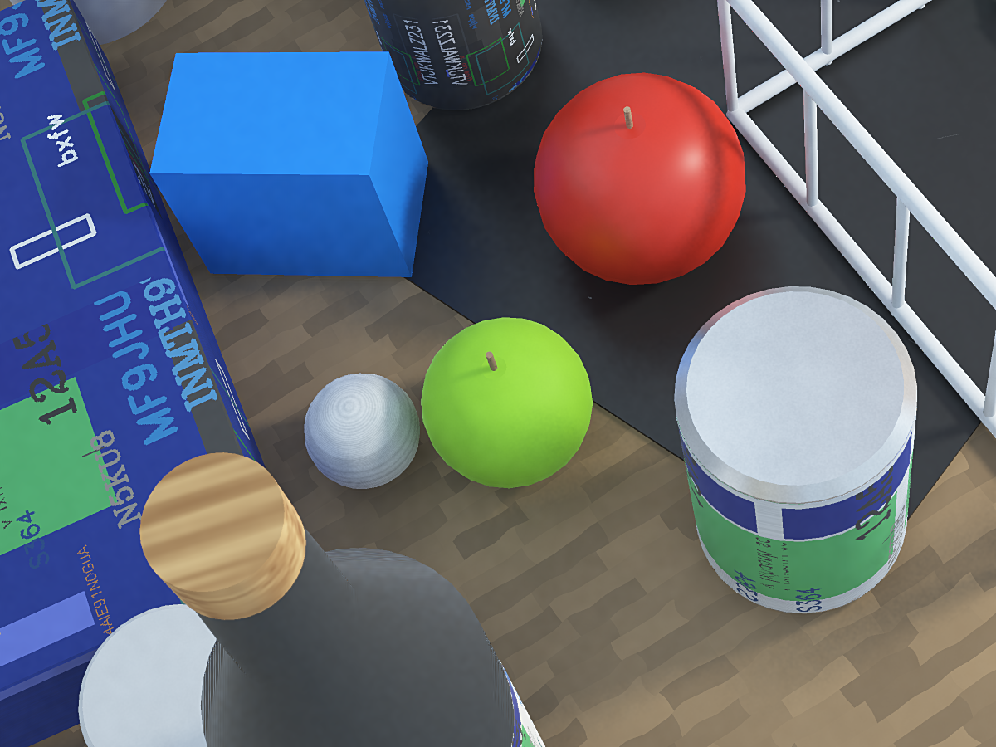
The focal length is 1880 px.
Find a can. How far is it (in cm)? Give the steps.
Pixel: (798, 446)
Endpoints: (682, 449), (912, 449)
Apparent size = 912 - 682 = 230 px
Actual size ≈ 7.0 cm
Distance from the camera = focal length × actual size / apparent size = 1880 × 7.0 / 230 = 57.2 cm
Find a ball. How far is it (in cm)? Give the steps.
Pixel: (362, 431)
Endpoints: (361, 373), (361, 488)
Apparent size = 488 - 373 = 115 px
Actual size ≈ 4.2 cm
Distance from the camera = focal length × actual size / apparent size = 1880 × 4.2 / 115 = 68.7 cm
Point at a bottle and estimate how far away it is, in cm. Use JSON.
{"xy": [320, 626], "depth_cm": 40.9}
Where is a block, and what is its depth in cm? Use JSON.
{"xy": [292, 163], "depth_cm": 68.6}
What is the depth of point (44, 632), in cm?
64.6
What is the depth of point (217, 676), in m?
0.452
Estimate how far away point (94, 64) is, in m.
0.753
